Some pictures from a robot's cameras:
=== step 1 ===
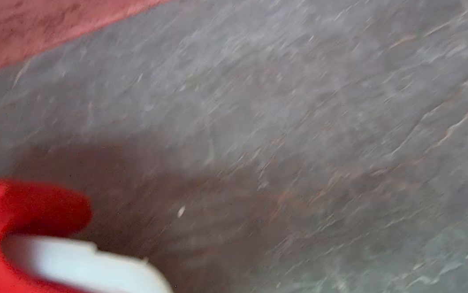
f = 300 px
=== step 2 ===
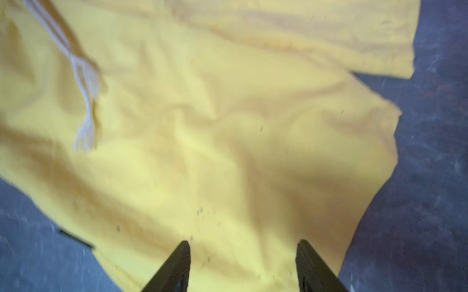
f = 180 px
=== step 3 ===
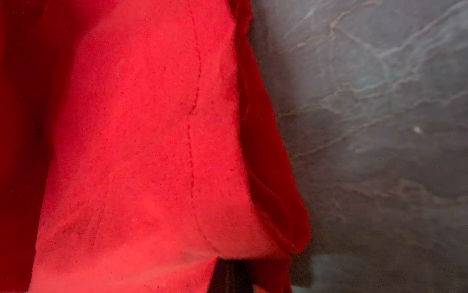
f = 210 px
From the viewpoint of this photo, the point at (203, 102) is 3.5in away.
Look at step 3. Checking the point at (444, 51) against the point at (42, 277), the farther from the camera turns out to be the point at (42, 277).
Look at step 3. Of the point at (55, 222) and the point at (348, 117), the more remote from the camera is the point at (55, 222).
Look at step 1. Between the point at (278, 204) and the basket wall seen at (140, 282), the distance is 5.0in.
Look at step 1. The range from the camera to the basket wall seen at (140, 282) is 5.9in.
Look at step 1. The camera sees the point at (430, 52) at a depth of 9.6in.
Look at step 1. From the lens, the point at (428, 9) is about 10.4in away.
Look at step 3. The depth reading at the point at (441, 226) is 2.5in.
